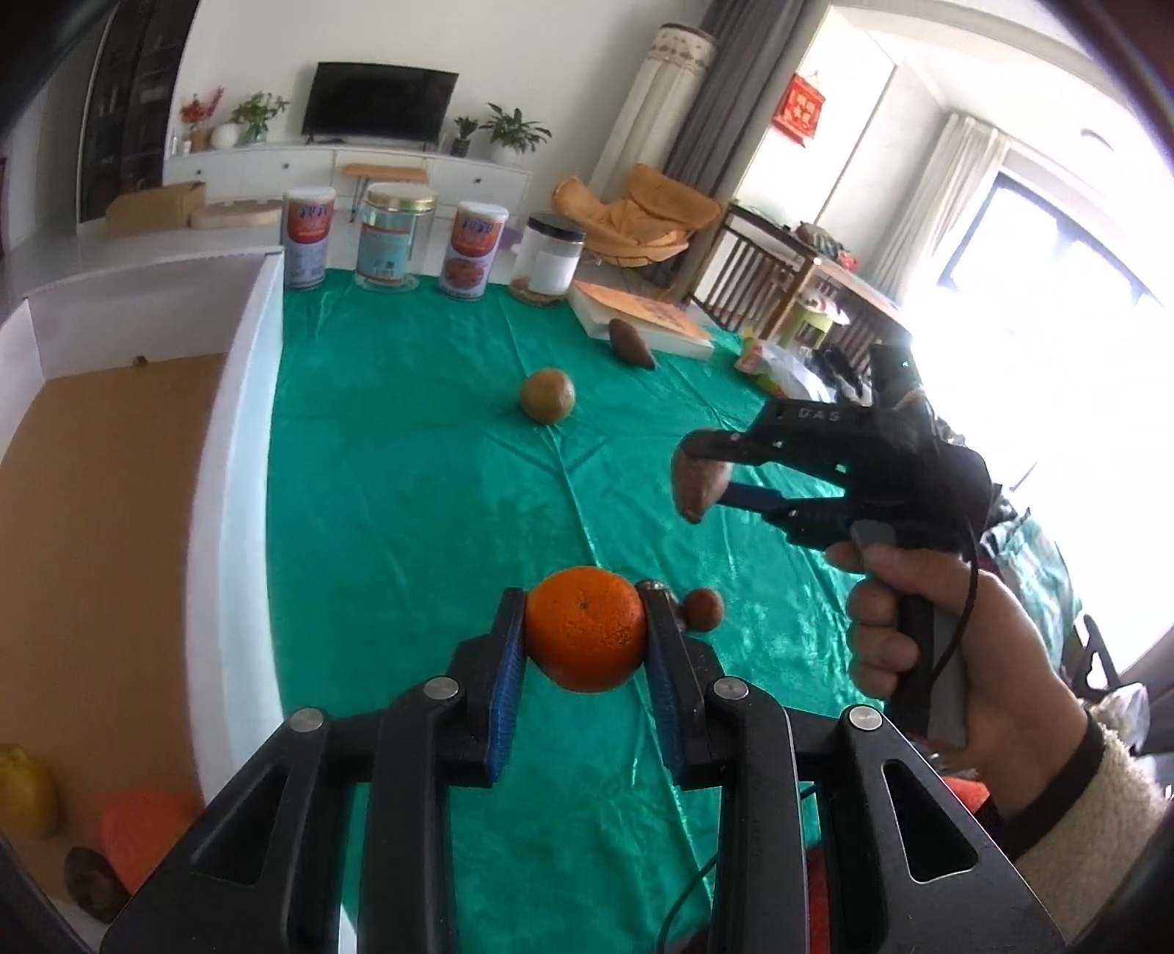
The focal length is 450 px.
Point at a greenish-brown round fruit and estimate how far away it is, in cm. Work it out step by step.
Position in the image: (549, 397)
Edge pixels: (547, 368), (547, 425)
Size in the image = 425 - 368 = 57 px
Real size ≈ 5.0 cm
Distance from the camera = focal length * real size / size in the image = 450 * 5.0 / 57 = 39.5 cm
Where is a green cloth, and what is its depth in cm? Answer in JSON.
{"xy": [410, 500], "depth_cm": 29.9}
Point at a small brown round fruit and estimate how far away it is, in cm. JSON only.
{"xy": [703, 608], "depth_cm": 29.1}
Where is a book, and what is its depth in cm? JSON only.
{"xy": [646, 315], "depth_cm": 60.8}
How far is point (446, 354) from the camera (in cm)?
43.3
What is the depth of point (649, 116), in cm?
204.7
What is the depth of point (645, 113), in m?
2.05
